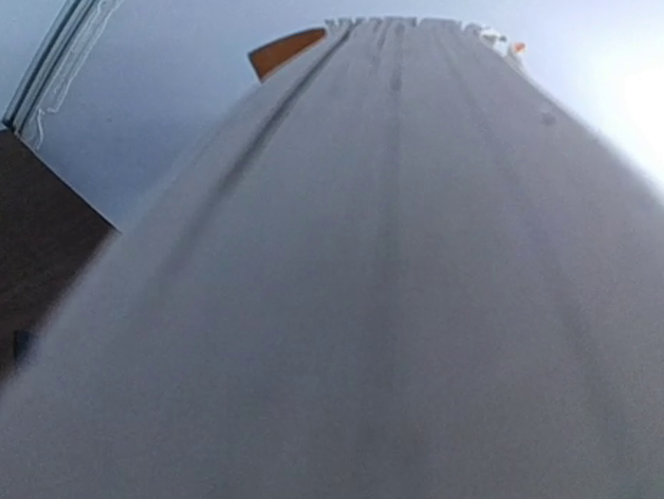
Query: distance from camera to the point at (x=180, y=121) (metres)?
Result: 0.625
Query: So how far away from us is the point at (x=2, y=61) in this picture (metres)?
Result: 0.497
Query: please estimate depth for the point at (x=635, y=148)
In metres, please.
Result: 0.596
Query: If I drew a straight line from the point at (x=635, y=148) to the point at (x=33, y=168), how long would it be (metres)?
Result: 0.839
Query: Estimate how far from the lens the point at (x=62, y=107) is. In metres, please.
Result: 0.624
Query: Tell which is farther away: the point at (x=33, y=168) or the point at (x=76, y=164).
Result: point at (x=76, y=164)
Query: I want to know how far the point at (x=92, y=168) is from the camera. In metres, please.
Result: 0.653
